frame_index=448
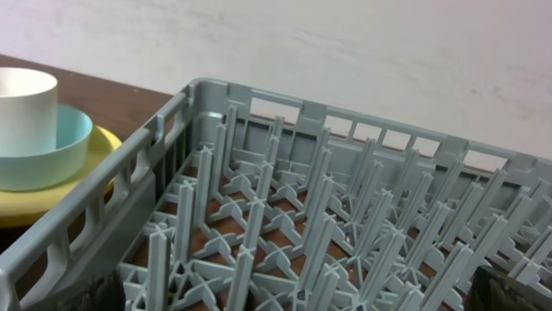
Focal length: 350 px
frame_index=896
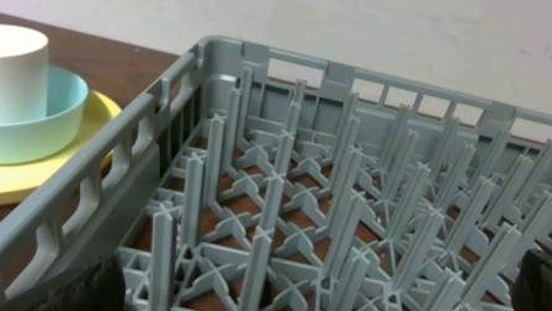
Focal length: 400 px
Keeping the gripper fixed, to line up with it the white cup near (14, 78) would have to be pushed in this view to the right.
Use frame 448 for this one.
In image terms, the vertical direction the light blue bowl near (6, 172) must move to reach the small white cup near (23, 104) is up.
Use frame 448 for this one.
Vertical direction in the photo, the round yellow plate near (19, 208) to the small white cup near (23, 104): up.
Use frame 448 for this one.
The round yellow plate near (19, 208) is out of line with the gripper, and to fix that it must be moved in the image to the right.
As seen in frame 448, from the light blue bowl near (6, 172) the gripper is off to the right.
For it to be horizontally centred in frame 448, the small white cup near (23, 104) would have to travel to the right.
